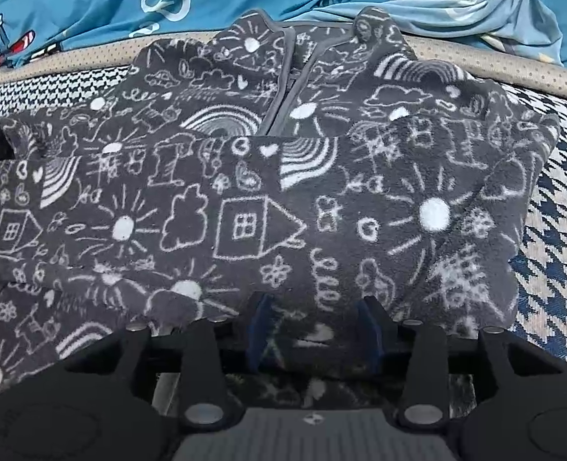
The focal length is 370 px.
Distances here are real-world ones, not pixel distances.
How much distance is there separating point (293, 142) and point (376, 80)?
8.7 cm

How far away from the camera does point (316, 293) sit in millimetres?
167

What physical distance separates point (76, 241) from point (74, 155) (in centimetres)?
8.7

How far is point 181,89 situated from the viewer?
291mm

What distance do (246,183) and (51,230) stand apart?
5.62 inches

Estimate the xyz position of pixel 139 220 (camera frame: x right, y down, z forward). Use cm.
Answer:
(-9.1, -0.5, 22.3)

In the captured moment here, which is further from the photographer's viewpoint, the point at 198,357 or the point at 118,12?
the point at 118,12

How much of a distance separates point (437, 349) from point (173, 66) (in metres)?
0.313

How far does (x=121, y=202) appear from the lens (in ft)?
0.762

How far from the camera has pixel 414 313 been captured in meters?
0.152

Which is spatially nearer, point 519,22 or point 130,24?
point 519,22

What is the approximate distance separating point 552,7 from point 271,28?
277 millimetres

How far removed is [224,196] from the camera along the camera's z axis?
0.725 feet

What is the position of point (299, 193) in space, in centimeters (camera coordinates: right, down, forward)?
(0.9, -2.1, 21.1)

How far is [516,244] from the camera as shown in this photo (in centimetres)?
15.0

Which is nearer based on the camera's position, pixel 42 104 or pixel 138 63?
pixel 138 63

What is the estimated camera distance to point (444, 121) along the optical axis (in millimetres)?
214

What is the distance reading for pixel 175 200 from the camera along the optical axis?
226 mm

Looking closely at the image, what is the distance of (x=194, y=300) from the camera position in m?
0.174

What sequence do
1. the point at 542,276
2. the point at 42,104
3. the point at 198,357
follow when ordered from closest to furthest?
the point at 198,357
the point at 542,276
the point at 42,104

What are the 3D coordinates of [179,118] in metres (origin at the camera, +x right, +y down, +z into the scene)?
(-0.082, -0.086, 0.276)

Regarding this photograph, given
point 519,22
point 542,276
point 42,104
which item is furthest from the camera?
point 42,104

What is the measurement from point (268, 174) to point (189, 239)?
0.061 m
